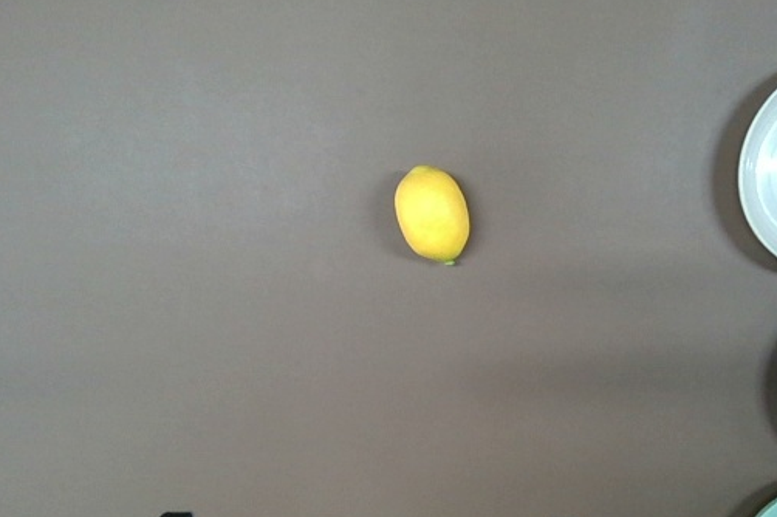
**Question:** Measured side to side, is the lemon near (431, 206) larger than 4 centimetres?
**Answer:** yes

